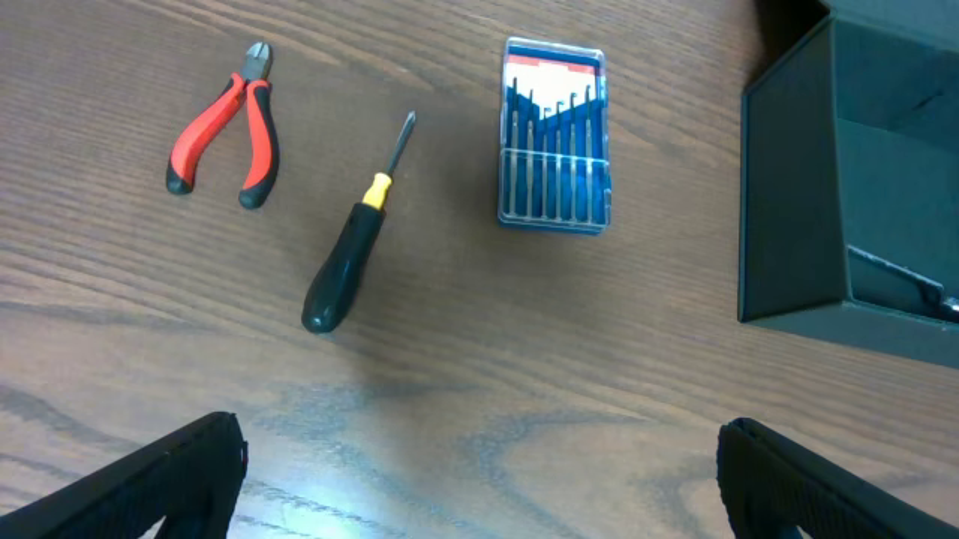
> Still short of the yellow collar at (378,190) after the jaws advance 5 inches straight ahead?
Yes
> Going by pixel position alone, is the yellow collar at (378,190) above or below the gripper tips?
The yellow collar at (378,190) appears above the gripper tips in the photo.
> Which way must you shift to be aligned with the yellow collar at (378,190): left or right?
Left, no doubt.
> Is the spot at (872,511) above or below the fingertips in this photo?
In the photo, the spot at (872,511) is below the fingertips.
